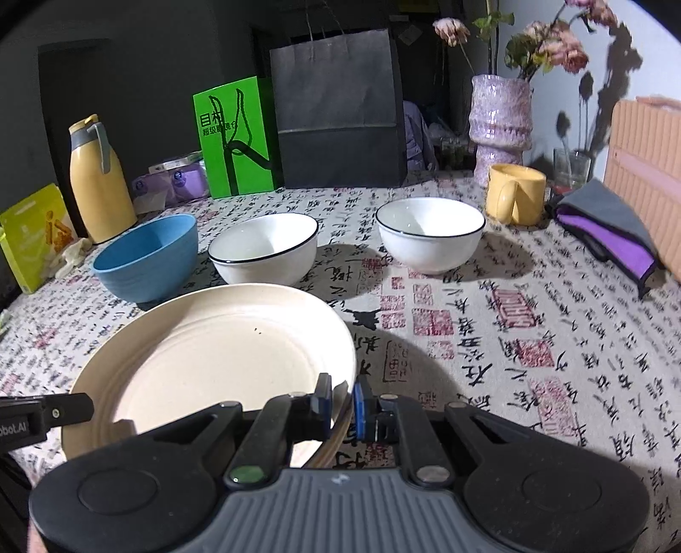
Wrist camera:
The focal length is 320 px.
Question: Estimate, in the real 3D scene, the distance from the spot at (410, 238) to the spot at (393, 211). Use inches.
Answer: 3.5 inches

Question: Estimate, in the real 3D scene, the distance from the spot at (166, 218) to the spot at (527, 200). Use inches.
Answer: 20.8 inches

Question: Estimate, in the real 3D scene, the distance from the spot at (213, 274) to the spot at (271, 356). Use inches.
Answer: 9.1 inches

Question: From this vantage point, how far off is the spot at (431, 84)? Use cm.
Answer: 243.0 centimeters

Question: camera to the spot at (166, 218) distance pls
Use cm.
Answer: 38.9 centimeters

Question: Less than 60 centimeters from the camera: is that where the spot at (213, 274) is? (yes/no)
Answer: Yes

